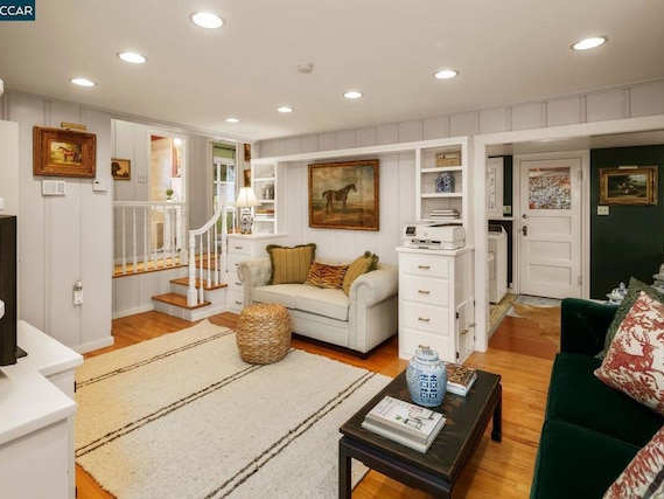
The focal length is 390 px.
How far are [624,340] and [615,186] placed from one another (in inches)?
169

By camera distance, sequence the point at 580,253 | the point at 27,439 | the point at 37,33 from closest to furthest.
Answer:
the point at 27,439
the point at 37,33
the point at 580,253

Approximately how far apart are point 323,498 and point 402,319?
1903mm

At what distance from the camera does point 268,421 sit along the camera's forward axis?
2369 mm

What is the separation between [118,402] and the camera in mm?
2577

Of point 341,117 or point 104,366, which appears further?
point 341,117

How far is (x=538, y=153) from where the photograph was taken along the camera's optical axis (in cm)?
560

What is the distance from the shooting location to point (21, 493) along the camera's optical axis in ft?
3.31

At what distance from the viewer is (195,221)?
6945 millimetres

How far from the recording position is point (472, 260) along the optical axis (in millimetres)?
3639

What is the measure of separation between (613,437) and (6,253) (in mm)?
2214

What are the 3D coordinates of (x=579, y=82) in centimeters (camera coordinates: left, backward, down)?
(-175, -282, -118)

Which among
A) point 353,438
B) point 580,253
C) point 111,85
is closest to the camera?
point 353,438

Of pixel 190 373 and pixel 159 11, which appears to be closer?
pixel 159 11

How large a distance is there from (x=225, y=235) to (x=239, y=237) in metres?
0.31

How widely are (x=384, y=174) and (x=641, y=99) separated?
2.16 meters

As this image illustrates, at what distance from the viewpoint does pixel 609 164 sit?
17.1ft

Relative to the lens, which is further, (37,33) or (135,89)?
(135,89)

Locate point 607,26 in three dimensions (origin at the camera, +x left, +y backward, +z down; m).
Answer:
(-1.38, -2.00, -1.12)

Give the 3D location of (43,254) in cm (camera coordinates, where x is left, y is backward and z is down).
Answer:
(241, -326, 4)

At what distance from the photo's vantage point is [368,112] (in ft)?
11.9

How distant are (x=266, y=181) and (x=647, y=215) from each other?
481 cm

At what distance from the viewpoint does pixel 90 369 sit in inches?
123
